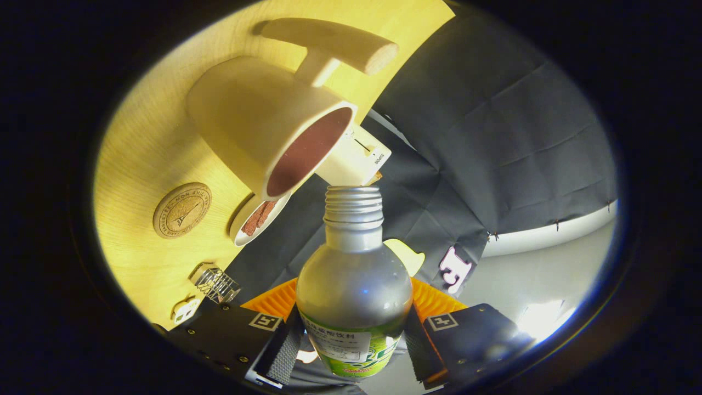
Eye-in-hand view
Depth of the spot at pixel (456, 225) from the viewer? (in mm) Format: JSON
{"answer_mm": 1062}
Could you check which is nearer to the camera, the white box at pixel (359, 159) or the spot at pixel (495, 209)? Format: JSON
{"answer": "white box at pixel (359, 159)"}
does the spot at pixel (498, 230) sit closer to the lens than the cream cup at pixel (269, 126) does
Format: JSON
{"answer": false}
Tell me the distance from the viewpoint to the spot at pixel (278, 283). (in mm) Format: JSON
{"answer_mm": 599}
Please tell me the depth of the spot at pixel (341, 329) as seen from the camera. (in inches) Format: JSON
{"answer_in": 2.7}
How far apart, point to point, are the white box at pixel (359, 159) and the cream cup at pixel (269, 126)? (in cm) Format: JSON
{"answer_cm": 35.3}
